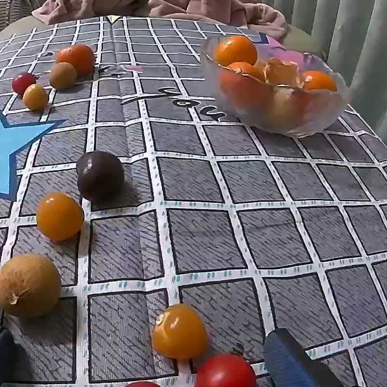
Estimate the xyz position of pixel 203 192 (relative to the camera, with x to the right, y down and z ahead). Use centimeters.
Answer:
(0.6, -0.1, 16.5)

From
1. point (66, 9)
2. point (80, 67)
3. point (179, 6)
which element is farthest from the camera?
point (179, 6)

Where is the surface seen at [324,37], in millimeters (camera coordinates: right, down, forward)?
(433, -505, 794)

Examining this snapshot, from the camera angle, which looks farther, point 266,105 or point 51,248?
point 266,105

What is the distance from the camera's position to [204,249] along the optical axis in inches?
5.44

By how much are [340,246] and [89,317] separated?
0.450 feet

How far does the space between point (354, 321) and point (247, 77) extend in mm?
156

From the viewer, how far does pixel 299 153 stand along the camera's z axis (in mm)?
214

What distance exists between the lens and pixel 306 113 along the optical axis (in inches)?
7.98

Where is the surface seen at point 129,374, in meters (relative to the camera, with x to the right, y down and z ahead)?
(-0.022, 0.065, 0.092)

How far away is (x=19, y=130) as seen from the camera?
0.633 feet

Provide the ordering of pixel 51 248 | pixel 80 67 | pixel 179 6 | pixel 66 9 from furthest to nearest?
1. pixel 179 6
2. pixel 66 9
3. pixel 80 67
4. pixel 51 248

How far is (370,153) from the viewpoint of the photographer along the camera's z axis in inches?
9.31

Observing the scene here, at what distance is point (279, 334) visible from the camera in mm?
99

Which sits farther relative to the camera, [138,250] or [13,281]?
[138,250]

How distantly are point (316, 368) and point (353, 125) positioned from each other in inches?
10.08

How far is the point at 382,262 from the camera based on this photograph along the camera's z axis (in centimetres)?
15.3

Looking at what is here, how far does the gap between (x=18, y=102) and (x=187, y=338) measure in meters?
0.238

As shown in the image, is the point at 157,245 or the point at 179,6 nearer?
the point at 157,245

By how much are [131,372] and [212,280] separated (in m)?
0.053

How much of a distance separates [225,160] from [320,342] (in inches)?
4.78

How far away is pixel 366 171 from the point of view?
217 millimetres

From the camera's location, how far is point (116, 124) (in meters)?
0.206
